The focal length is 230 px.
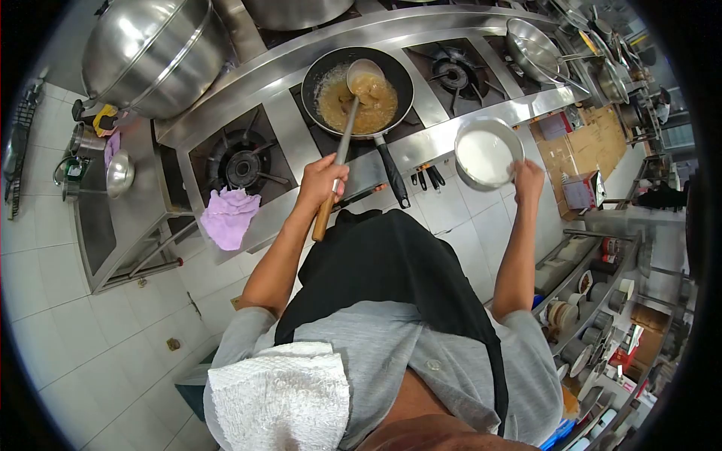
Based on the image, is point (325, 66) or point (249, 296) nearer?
point (249, 296)

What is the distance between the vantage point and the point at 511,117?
23.82 inches

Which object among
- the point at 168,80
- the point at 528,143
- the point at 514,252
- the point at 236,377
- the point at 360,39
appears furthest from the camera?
the point at 528,143

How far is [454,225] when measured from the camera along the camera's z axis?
133.5cm

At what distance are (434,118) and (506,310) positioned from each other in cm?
53.9

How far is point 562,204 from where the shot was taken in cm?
129.2

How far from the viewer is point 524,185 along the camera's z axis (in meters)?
0.330

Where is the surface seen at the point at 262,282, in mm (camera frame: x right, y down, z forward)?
(-155, 96, 375)

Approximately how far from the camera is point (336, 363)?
0.508ft

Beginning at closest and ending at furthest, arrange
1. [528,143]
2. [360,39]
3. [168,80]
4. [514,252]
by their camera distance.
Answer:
[514,252] → [168,80] → [360,39] → [528,143]

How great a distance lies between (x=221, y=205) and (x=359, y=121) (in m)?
0.448

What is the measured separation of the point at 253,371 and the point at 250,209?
51.7 cm

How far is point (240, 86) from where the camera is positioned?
1.992ft

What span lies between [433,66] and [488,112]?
0.245m

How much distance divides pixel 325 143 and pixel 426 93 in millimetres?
347

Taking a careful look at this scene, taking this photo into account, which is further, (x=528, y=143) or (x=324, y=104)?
(x=528, y=143)

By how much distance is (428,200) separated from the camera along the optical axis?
1310 mm

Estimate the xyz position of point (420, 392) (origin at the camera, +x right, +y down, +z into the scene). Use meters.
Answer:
(0.053, 0.127, 0.139)

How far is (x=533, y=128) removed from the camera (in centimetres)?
128.2

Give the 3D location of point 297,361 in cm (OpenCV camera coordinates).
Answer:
(-4.2, 10.5, 15.6)

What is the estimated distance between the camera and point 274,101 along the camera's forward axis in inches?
24.22

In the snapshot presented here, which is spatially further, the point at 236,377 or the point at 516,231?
the point at 516,231

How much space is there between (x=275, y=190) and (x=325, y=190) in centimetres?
26.4
